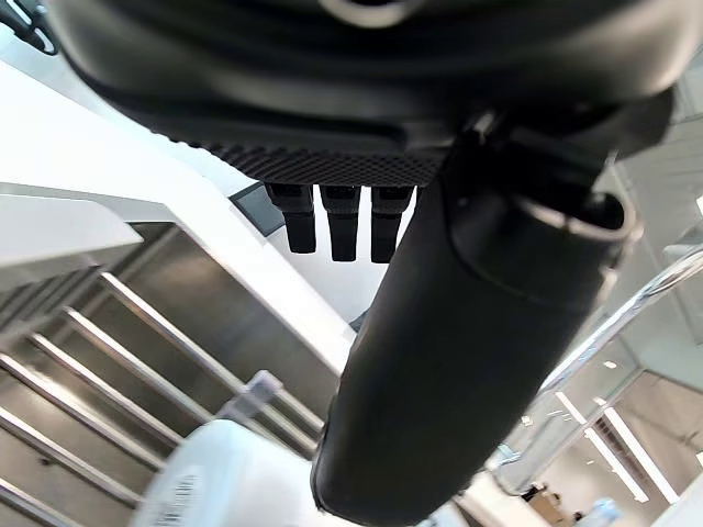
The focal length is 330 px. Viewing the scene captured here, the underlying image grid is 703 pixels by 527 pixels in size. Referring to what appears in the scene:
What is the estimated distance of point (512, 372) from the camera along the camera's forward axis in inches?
2.23

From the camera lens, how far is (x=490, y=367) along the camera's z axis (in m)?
0.06

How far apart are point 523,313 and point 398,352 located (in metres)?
0.02

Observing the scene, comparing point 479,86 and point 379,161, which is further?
point 379,161

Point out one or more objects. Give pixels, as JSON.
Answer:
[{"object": "cup", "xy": [210, 483]}]

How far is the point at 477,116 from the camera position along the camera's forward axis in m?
0.04

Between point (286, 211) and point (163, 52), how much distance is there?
3.89 inches

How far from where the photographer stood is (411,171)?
0.07m

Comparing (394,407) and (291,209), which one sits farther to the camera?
(291,209)

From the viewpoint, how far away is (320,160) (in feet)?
0.21

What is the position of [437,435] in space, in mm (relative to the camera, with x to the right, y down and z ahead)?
(14, 32, 66)

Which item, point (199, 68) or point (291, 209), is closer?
point (199, 68)

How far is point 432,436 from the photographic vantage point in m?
0.07

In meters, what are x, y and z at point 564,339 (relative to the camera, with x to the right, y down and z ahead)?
(0.032, 0.010, 0.054)

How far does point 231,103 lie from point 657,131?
2.32 inches

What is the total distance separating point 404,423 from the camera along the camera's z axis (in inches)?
2.62

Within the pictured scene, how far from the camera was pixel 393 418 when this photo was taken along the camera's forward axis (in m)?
0.07

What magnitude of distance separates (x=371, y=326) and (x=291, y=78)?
44mm
